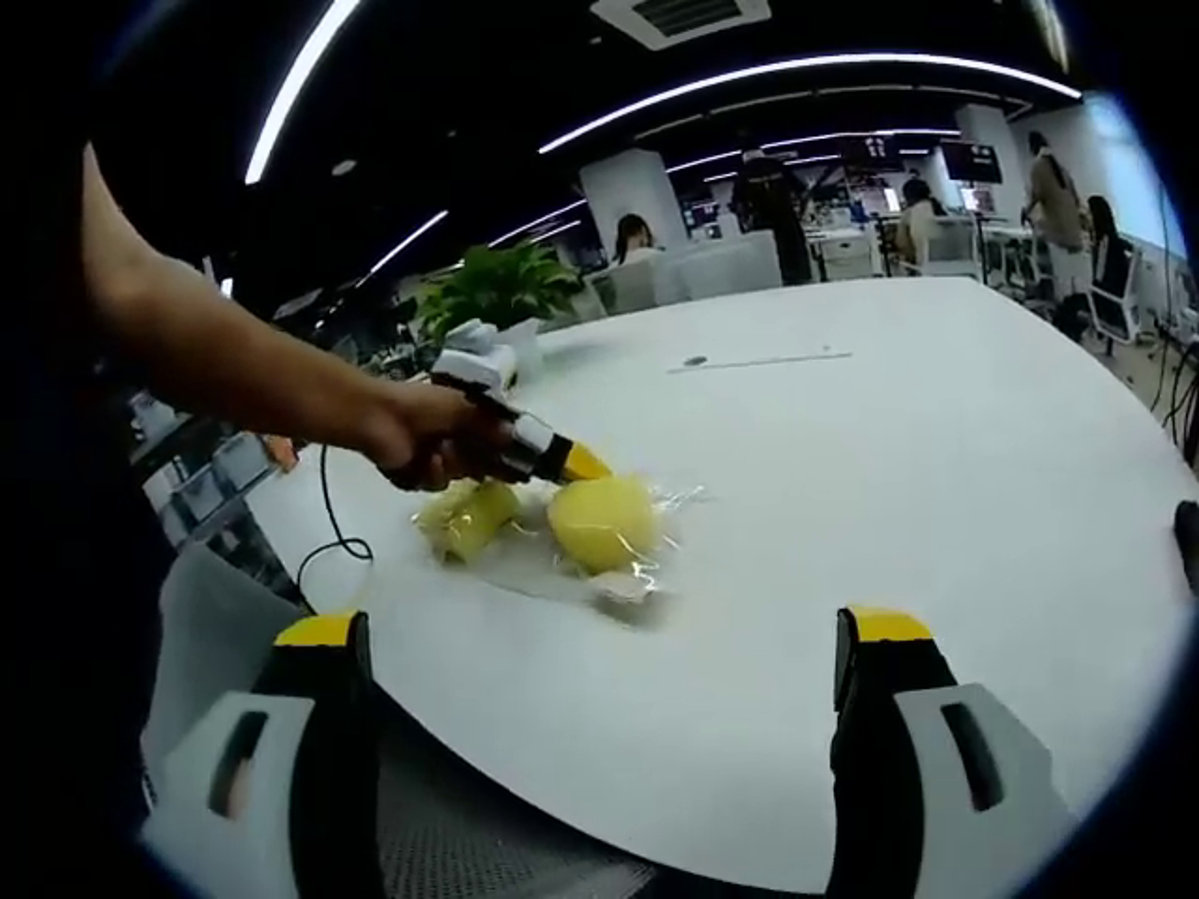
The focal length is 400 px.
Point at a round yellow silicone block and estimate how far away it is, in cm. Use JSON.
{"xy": [602, 519], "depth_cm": 27.3}
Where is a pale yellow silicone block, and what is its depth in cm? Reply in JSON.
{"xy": [463, 519], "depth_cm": 34.5}
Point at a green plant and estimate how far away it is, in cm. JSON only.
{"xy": [510, 285], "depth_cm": 79.0}
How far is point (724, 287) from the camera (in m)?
1.168
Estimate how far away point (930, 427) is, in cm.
27.6
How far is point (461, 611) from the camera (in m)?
0.284
